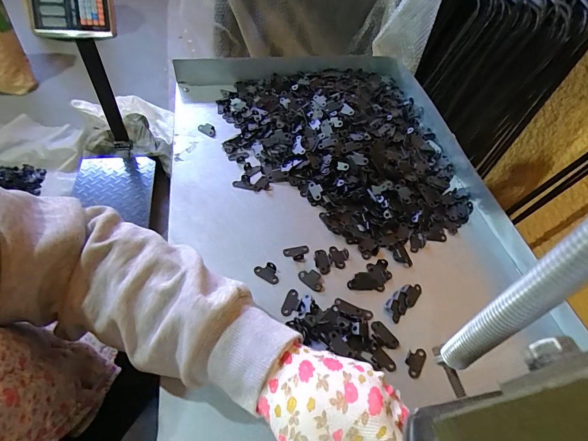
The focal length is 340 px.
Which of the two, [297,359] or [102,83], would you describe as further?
[102,83]

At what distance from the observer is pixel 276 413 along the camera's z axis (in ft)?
0.718

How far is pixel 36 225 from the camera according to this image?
0.840ft

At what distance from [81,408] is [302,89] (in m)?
0.506

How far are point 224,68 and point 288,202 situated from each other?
0.315 metres

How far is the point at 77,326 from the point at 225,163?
0.261 metres

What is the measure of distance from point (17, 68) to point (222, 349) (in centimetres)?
226.8

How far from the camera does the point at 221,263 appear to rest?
14.14 inches

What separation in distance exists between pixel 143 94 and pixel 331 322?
227.4 cm

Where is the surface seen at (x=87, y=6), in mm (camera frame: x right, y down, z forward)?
(-680, -705, 1112)

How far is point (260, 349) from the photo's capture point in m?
0.236

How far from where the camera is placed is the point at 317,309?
336 mm

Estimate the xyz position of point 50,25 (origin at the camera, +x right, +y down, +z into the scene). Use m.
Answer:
(-0.797, -0.637, 1.102)

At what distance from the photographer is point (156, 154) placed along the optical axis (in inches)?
57.64

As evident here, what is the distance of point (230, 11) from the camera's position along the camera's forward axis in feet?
3.432

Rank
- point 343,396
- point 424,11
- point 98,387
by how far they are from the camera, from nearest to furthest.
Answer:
point 343,396 < point 98,387 < point 424,11

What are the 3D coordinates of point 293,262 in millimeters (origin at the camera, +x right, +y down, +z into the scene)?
(-1, 46, 373)

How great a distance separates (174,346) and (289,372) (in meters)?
0.089

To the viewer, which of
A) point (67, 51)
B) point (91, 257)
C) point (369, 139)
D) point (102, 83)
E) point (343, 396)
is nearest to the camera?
point (343, 396)

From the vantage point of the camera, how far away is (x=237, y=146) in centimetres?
48.4

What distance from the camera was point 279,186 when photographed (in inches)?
17.52

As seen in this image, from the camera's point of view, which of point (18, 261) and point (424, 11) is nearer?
point (18, 261)

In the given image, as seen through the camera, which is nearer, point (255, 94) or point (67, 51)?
point (255, 94)
